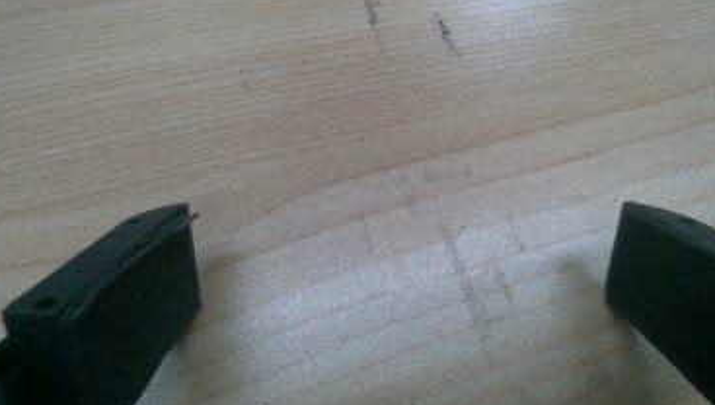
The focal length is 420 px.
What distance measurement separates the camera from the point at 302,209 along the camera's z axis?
0.362ft

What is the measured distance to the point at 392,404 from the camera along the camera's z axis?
0.303 feet

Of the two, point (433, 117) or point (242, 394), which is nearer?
point (242, 394)

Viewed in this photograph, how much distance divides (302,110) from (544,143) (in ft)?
0.227

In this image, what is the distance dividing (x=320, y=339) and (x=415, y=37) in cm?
9.5

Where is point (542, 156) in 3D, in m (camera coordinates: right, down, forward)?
(0.051, -0.013, 0.116)

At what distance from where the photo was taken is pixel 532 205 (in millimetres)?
111

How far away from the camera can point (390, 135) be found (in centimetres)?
11.9

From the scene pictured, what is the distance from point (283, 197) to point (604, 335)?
84 mm

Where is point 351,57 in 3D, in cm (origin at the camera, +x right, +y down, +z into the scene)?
(-0.2, -4.5, 13.0)

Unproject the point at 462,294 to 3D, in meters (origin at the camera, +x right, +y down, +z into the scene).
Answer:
(0.025, 0.022, 0.102)

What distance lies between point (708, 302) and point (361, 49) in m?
0.106

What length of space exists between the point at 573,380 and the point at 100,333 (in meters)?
0.093

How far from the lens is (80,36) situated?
135 mm

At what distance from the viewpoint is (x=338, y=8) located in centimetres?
13.9

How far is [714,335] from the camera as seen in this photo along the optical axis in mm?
62

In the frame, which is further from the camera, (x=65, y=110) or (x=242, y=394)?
(x=65, y=110)

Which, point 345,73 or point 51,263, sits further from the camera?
point 345,73

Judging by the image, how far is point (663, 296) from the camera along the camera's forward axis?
0.071 meters

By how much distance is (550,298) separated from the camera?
0.332ft

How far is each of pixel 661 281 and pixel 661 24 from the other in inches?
4.26
